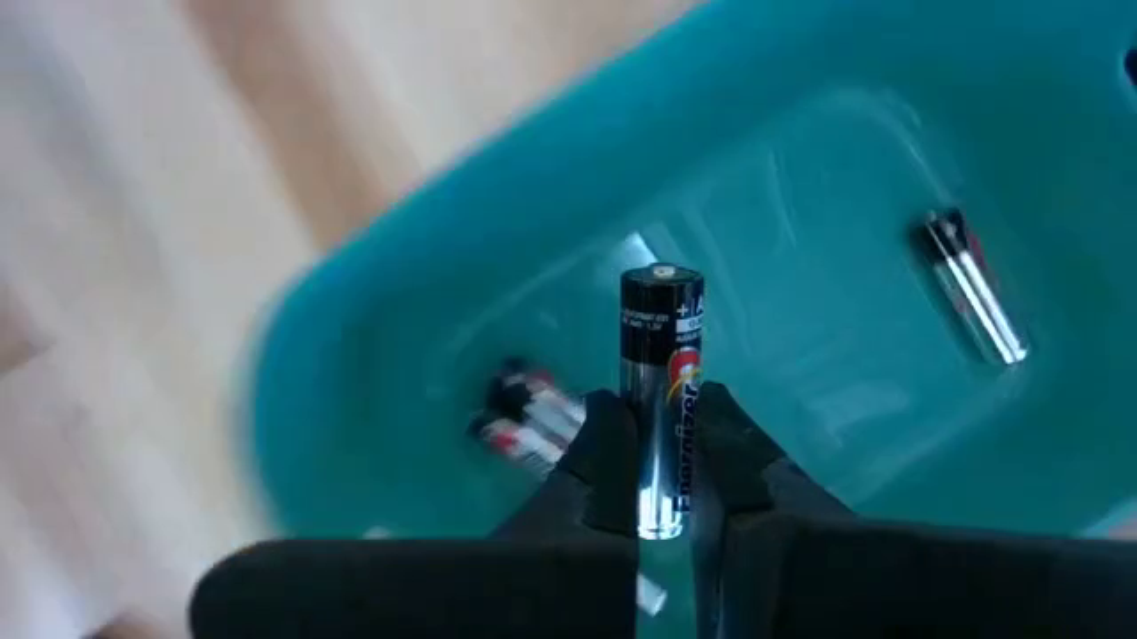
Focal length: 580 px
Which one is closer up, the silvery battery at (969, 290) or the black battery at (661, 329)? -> the black battery
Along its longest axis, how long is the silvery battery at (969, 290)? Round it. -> approx. 5 centimetres
